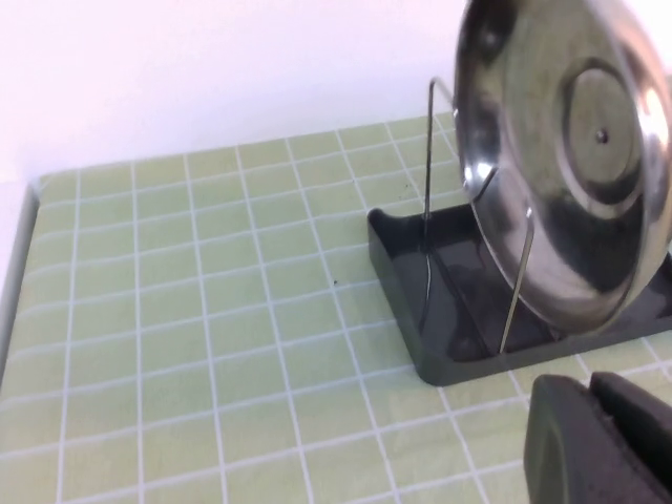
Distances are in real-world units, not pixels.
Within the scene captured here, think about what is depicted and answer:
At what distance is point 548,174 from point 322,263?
185 mm

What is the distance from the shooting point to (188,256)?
0.529 meters

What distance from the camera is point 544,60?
39.7cm

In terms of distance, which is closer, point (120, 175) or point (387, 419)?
point (387, 419)

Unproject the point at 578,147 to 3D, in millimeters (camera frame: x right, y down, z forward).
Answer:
(155, -72, 402)

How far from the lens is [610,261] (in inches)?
14.73

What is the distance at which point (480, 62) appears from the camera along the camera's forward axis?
42.4 centimetres

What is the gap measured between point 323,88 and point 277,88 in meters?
0.044

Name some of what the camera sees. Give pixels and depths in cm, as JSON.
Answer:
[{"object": "rack", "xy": [441, 305], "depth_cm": 47.7}]

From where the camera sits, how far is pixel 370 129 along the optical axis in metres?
0.634

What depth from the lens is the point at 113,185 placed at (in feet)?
1.970

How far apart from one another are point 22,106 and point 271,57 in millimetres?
222

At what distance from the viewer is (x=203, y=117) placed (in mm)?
599

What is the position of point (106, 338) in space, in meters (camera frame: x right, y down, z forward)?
(-0.168, 0.058, 0.475)

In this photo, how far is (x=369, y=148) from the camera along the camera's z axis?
0.613 metres

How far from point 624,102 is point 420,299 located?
19.9 centimetres

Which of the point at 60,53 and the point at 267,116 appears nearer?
the point at 60,53

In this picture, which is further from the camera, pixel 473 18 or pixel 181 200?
pixel 181 200
